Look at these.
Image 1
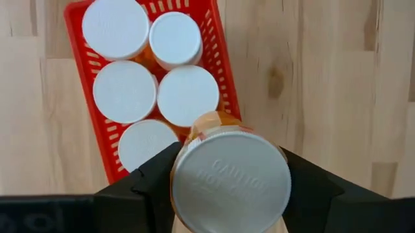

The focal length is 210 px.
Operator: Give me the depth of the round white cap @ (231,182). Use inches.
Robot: approximately 3.0 inches
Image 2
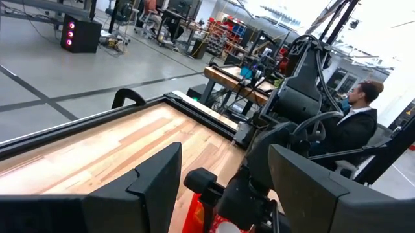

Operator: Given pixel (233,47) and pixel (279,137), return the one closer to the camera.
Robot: pixel (279,137)
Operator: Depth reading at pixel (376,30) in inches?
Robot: approximately 153.3 inches
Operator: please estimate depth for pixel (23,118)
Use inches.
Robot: approximately 64.2 inches
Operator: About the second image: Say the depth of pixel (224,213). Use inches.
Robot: approximately 10.4 inches
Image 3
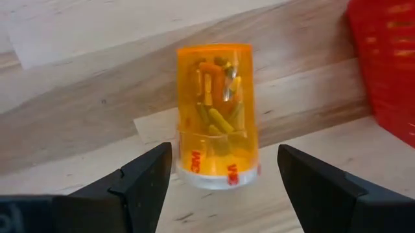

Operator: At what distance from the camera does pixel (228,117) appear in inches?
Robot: approximately 3.8 inches
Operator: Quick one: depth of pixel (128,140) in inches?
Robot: approximately 5.3 inches
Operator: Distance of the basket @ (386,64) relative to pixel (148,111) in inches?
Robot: approximately 5.4 inches
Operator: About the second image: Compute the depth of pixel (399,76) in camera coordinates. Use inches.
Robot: approximately 138.5 inches
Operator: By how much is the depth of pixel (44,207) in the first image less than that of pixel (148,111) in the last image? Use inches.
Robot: 3.8 inches
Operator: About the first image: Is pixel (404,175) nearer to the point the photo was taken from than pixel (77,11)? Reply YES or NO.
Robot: NO
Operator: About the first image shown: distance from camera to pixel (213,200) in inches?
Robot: approximately 3.0 inches
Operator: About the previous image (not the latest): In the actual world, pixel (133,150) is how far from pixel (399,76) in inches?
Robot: approximately 181.5 inches
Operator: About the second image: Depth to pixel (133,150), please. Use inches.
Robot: approximately 20.1 inches
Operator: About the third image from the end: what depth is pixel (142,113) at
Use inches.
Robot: approximately 5.9 inches
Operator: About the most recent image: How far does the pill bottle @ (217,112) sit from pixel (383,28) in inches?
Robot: approximately 3.7 inches
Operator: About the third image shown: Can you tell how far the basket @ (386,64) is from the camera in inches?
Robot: approximately 4.4 inches
